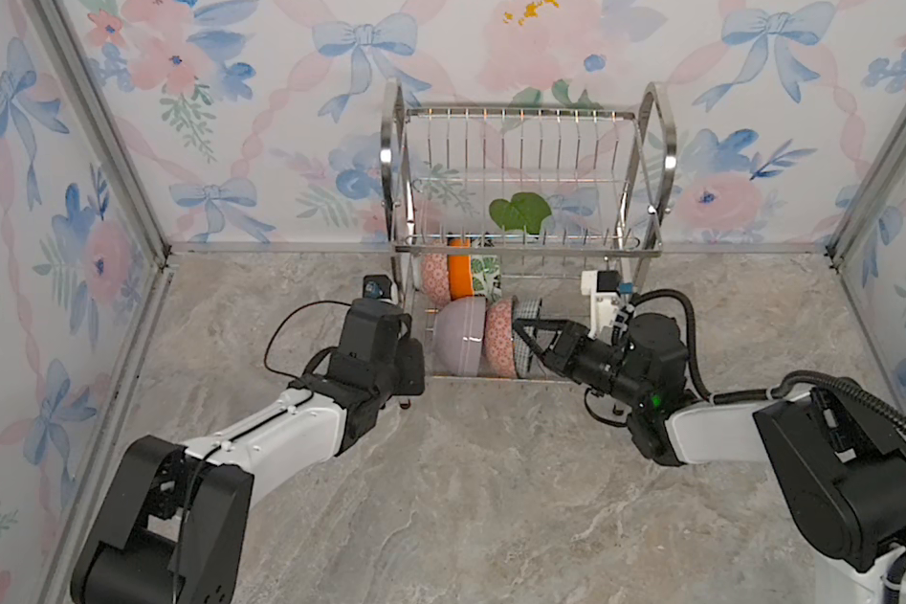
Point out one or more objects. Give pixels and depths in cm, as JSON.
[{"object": "green leaf pattern bowl", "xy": [488, 273], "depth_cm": 111.7}, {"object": "lilac bowl", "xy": [460, 328], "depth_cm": 94.2}]
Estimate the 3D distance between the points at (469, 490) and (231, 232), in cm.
63.3
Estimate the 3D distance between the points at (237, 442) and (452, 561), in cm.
43.1
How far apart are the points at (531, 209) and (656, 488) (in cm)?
40.8
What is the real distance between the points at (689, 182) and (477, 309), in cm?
46.5
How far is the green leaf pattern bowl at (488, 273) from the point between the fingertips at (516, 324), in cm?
19.5
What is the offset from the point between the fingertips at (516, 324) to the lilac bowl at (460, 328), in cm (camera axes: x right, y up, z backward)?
-7.3, -0.6, -0.1
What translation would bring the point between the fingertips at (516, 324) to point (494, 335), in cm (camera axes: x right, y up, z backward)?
-2.9, -1.5, -0.3
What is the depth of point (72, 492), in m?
1.000
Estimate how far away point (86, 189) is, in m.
1.058
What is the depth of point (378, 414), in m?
0.737
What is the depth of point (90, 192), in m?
1.067
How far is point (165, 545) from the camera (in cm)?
50.1
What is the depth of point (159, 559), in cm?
48.6
